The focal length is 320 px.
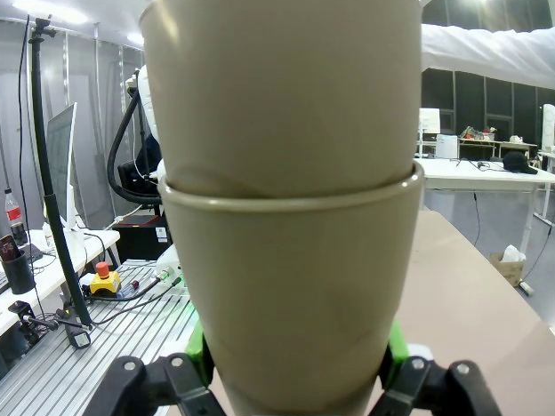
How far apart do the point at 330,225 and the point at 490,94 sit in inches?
296.81

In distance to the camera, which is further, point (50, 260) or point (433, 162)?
point (433, 162)

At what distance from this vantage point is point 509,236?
109.71 inches

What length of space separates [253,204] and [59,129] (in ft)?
3.500

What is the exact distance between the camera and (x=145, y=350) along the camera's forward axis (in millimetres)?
629

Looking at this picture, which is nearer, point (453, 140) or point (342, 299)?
point (342, 299)

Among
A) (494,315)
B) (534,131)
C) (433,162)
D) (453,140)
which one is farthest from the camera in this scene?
(534,131)

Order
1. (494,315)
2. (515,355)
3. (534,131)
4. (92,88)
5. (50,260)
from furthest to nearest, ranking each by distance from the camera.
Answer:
(534,131) > (92,88) > (50,260) > (494,315) > (515,355)

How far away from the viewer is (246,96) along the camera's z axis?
0.057 meters

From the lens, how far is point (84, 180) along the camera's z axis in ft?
10.505

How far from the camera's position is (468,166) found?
1.861 m

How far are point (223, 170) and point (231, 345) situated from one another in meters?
0.050

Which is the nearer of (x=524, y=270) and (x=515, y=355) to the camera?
(x=515, y=355)

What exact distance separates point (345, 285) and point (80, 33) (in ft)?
13.311

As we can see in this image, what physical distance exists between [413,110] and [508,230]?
3.895m

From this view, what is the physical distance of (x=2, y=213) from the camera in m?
2.060

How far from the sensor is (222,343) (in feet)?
0.279

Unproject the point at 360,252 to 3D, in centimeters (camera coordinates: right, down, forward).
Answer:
(1.8, 1.0, 6.8)

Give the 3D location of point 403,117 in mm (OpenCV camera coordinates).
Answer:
(27, -20, 63)

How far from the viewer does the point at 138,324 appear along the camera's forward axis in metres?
0.722

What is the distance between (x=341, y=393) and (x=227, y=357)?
39mm

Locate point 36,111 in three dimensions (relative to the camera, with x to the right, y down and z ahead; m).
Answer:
(-0.442, -0.182, 0.448)

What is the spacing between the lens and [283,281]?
2.70 inches
